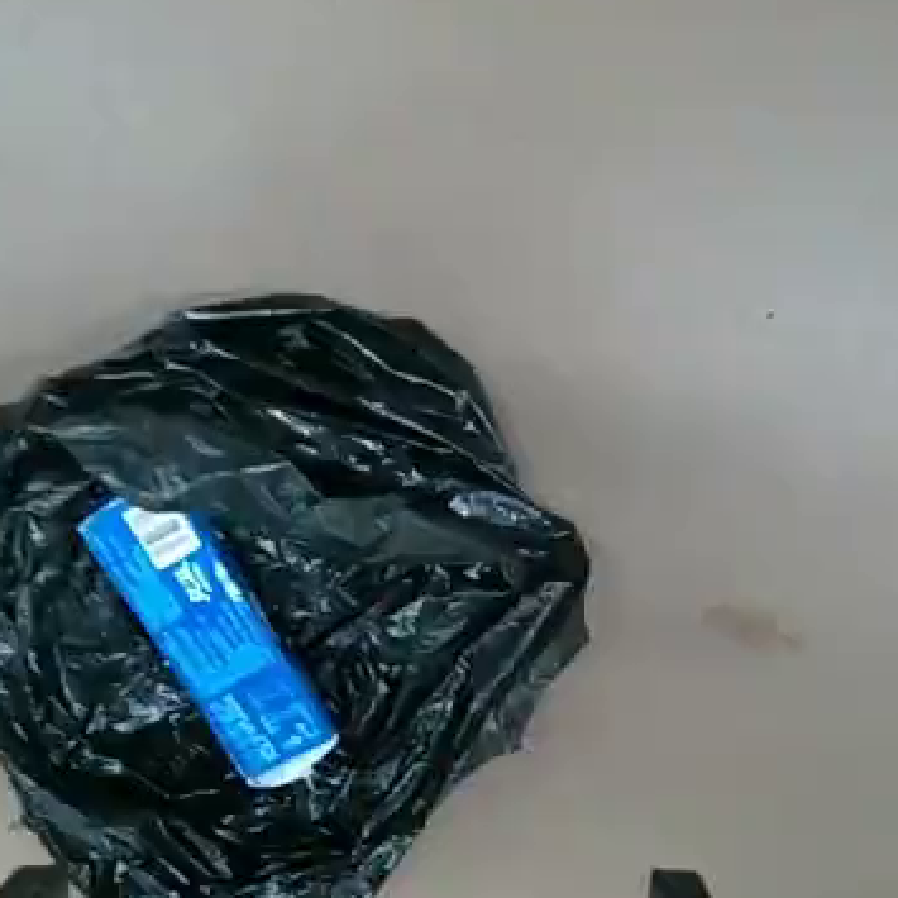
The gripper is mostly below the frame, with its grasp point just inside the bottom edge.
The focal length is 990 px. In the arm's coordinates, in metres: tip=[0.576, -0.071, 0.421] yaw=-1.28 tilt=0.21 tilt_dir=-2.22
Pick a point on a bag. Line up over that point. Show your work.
Bag: at (365, 707)
Where the gripper would land: (328, 505)
Offset right in the image ≈ 0.021 m
Offset up in the image ≈ -0.164 m
Image right, in the arm's axes = (cos(yaw), sin(yaw)) = (cos(-1.28), sin(-1.28)) = (0.287, -0.958)
Image up, in the arm's axes = (-sin(yaw), cos(yaw)) = (0.958, 0.287)
Move = offset right × image right + offset up × image up = 0.021 × (0.287, -0.958) + (-0.164) × (0.958, 0.287) = (-0.151, -0.067) m
Target = tip + move = (0.576, -0.071) + (-0.151, -0.067) = (0.425, -0.138) m
Length of the move = √((-0.151)² + (-0.067)²) = 0.165 m
Lined up before the move (within 0.02 m)? 0.165 ≥ 0.02, so no
